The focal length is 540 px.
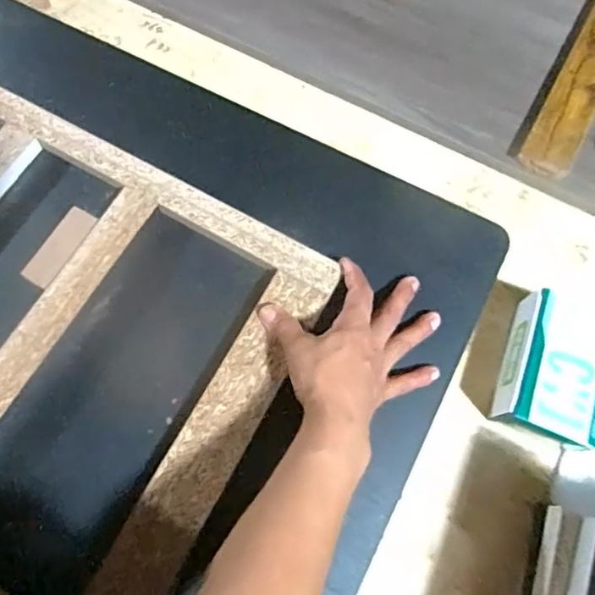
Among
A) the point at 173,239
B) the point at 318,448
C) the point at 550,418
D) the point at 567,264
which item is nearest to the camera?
the point at 318,448

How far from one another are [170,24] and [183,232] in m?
0.28

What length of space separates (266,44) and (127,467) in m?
0.45

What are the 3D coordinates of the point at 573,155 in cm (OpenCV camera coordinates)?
(25.9, -13.9, 55.0)

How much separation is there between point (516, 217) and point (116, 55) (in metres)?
0.45

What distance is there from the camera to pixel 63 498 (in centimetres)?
42.5

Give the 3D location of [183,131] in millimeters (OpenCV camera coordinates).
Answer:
(-123, -178, 556)

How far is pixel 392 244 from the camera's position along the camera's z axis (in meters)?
0.51

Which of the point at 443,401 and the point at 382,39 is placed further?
the point at 382,39

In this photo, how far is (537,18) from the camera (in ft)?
1.97

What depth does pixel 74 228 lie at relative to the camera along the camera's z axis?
0.48 metres

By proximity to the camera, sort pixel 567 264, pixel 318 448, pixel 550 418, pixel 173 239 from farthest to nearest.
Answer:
pixel 567 264 > pixel 173 239 > pixel 550 418 > pixel 318 448

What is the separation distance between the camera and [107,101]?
554 millimetres

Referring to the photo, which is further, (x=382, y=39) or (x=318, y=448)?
(x=382, y=39)

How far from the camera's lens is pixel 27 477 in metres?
0.42

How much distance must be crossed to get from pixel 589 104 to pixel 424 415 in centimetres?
35.2

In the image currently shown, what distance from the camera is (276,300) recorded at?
0.47 metres

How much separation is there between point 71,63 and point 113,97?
0.06 metres

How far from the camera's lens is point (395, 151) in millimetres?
570

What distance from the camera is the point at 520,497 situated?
1.538ft

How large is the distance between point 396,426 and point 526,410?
9.5 centimetres

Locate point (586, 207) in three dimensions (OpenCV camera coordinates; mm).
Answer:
(270, -89, 554)
